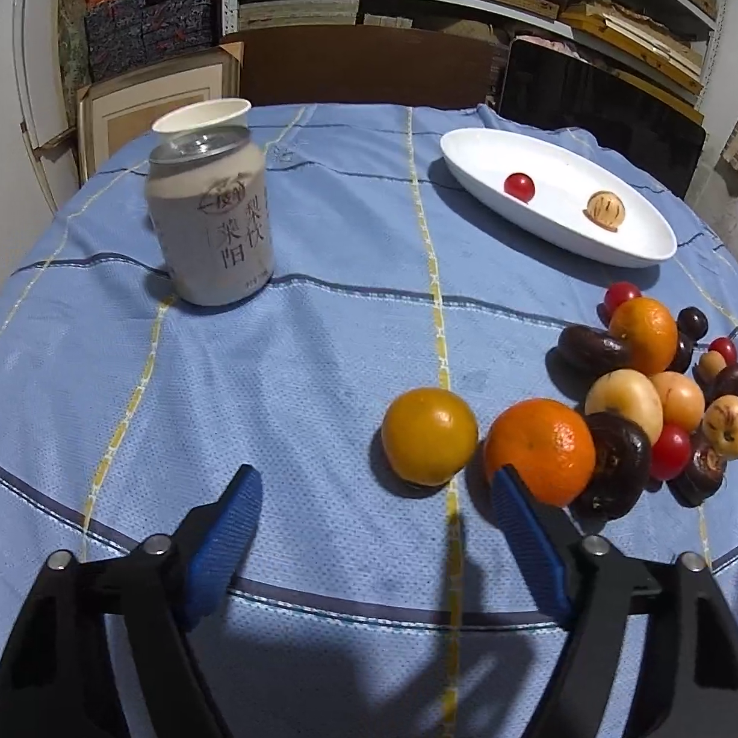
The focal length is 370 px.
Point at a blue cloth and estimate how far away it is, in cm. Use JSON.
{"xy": [85, 372], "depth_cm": 15.9}
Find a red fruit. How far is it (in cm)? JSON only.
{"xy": [673, 448], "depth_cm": 13.5}
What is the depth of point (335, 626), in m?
0.111
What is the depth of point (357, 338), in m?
0.188
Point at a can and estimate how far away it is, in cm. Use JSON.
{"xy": [205, 182], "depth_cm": 13.4}
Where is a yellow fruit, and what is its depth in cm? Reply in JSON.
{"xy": [429, 429], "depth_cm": 12.7}
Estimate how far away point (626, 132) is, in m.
1.383
